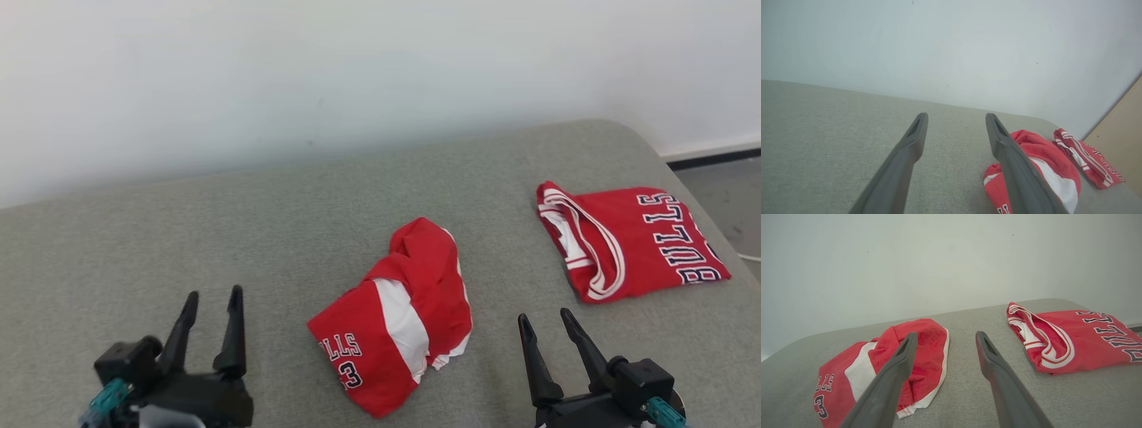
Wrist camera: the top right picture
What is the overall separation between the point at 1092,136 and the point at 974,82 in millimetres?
1070

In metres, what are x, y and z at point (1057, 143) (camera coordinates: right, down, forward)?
(0.308, 0.091, 0.413)

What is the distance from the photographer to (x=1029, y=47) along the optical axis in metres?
0.608

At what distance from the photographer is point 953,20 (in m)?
0.485

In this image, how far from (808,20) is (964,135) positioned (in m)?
0.547

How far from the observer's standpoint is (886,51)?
0.482 meters

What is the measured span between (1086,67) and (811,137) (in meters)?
1.107

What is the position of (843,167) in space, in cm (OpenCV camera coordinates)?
(-14.7, 7.4, 18.7)

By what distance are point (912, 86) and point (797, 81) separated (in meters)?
0.380

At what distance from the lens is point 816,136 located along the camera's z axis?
21.2cm

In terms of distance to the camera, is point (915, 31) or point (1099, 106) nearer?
point (915, 31)

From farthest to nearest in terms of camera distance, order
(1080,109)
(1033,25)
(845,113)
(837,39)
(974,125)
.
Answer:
(1080,109), (1033,25), (837,39), (974,125), (845,113)

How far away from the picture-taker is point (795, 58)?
0.418m

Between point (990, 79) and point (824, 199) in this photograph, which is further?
point (990, 79)

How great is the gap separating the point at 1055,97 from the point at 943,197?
0.868 m

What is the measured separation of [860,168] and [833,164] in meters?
0.034

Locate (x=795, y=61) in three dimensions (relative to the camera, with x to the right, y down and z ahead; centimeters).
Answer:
(-49.4, -16.1, 42.3)

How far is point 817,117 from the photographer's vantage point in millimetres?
244

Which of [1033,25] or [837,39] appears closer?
[837,39]

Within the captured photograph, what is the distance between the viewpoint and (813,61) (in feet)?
1.435

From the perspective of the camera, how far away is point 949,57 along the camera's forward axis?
546 millimetres

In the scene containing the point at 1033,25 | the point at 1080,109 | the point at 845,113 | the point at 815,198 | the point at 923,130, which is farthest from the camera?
the point at 1080,109

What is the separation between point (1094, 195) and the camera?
0.299 m
